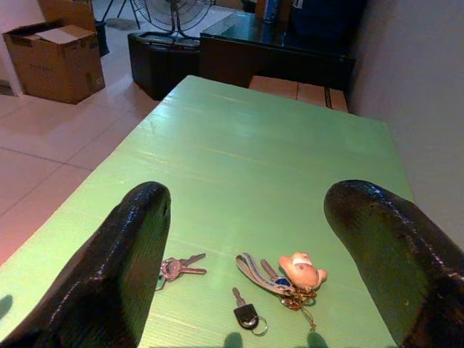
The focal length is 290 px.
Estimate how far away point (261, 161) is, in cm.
44.9
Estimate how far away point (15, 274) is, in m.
0.27
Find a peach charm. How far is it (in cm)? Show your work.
Location: (301, 272)
Edge pixels: (285, 256), (318, 286)
Apparent size = √((318 − 285)² + (286 − 256)²) = 45 px
Actual size ≈ 4.1 cm
Distance = focal length × actual size / apparent size = 290 × 4.1 / 45 = 26.4 cm
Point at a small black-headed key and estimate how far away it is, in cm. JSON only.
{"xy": [247, 313], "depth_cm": 26.2}
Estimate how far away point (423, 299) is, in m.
0.06
